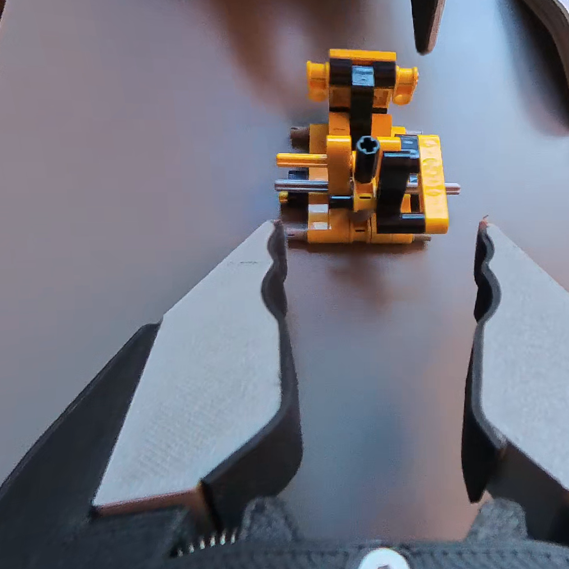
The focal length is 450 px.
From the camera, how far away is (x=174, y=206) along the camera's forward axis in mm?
189

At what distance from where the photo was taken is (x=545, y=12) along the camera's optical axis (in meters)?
0.194

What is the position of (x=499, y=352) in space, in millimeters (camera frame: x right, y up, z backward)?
(41, -13, -79)

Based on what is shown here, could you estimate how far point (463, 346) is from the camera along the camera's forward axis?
0.517ft

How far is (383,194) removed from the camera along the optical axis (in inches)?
5.46

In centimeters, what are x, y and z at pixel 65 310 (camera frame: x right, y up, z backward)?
(-7.2, -0.8, -17.8)

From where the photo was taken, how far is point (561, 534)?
0.192 ft

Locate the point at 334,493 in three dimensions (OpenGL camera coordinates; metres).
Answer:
(0.018, -0.066, -0.147)

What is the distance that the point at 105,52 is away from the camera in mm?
220

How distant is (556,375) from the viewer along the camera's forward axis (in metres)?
0.072

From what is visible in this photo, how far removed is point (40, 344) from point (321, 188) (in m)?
0.109

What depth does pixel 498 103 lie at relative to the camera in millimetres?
194

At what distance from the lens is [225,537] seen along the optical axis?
0.072 metres
